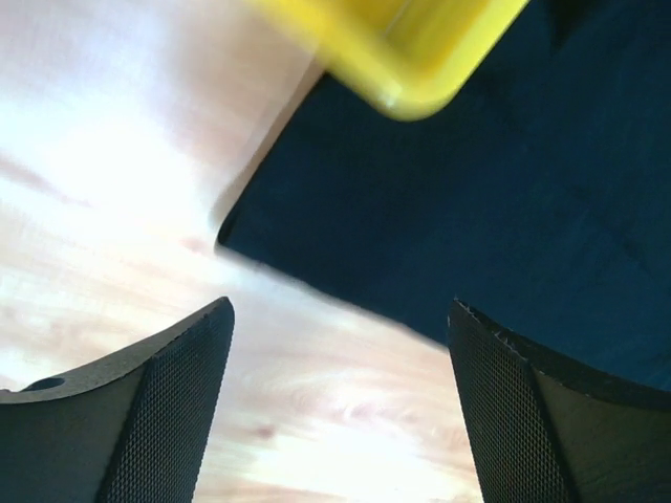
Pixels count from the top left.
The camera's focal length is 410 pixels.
To blur out the part of the black cloth near [518, 203] for privacy, which half of the image can stay sharp, right or left?
=> Left
Should a rope on the black cloth near [518, 203] be pulled leftwards to centre it in the frame?
=> Yes
